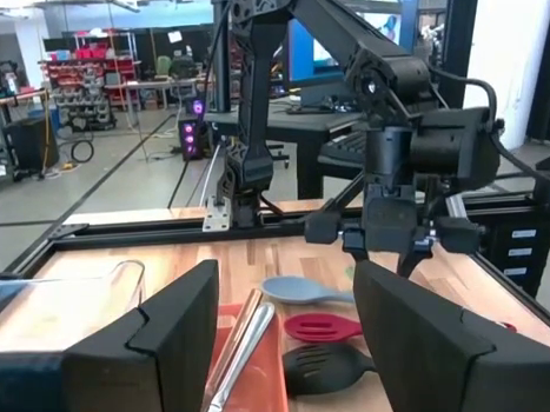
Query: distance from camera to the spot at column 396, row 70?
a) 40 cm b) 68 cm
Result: a
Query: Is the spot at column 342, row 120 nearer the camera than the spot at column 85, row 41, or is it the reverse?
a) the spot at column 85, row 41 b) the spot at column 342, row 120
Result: b
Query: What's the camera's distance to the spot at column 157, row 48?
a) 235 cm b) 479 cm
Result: b
